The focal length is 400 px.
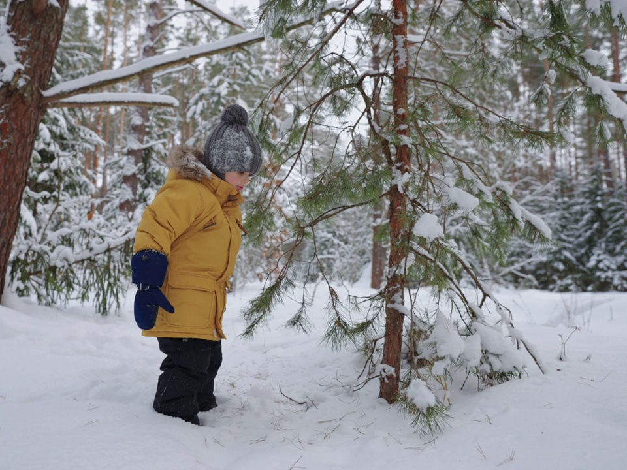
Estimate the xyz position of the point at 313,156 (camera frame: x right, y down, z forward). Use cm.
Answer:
(-1, -56, 281)

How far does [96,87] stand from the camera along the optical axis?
3.61 metres

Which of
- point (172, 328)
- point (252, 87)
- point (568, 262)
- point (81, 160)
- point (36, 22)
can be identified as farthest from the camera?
point (568, 262)

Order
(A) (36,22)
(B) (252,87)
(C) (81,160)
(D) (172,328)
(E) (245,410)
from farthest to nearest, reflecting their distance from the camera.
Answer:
1. (B) (252,87)
2. (C) (81,160)
3. (A) (36,22)
4. (E) (245,410)
5. (D) (172,328)

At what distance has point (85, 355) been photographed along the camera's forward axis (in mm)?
3254

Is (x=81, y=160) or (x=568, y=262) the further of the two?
(x=568, y=262)

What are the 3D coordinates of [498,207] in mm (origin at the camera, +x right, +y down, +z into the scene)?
(1167, -176, 2623)

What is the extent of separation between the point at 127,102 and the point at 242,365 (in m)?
2.76

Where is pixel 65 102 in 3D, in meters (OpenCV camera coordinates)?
(-2.44, -1.30, 3.71)

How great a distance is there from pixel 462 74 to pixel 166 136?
39.4ft

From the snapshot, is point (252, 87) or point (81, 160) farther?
point (252, 87)

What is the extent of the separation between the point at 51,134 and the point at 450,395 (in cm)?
751

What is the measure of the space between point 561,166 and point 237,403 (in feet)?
95.4

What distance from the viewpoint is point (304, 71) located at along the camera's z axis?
2859mm

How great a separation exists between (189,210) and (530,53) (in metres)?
2.50

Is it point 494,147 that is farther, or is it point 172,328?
point 494,147

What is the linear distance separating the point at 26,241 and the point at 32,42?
2152 mm

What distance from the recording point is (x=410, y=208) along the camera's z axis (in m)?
2.72

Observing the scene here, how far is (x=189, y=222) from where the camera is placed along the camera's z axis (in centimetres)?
224

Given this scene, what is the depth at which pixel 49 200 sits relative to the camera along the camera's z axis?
23.9 ft

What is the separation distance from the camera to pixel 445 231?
8.71 feet

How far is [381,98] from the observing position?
3240mm

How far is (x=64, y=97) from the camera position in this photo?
3.62 m
